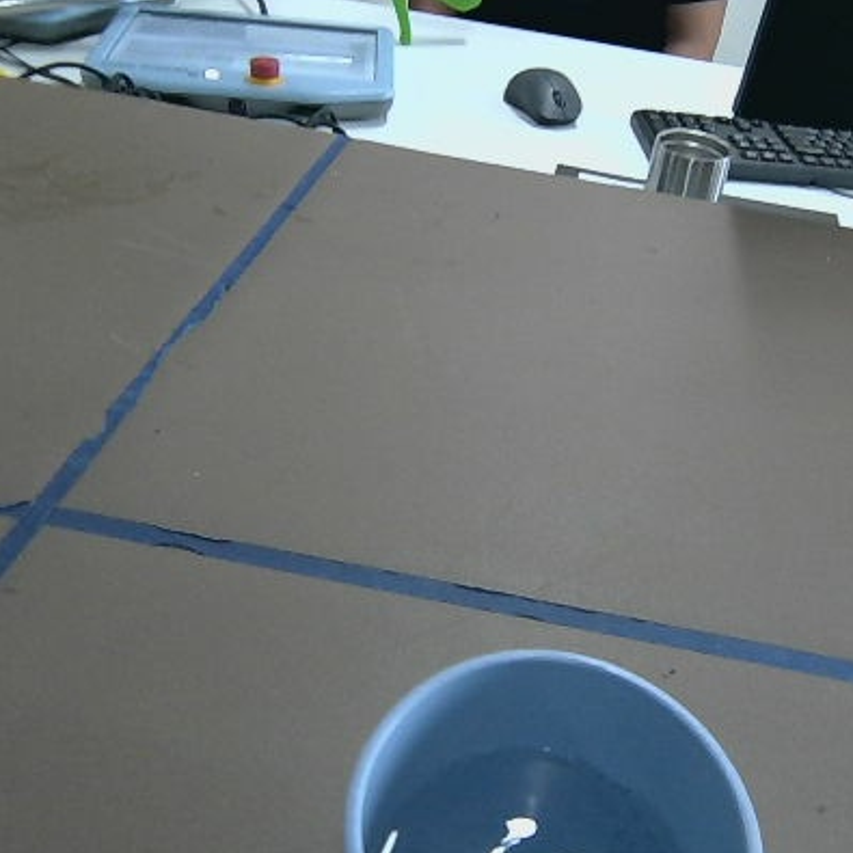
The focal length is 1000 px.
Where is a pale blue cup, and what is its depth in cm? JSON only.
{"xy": [532, 772], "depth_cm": 23.0}
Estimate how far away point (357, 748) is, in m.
0.310
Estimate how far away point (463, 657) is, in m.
0.344
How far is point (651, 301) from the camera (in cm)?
56.9
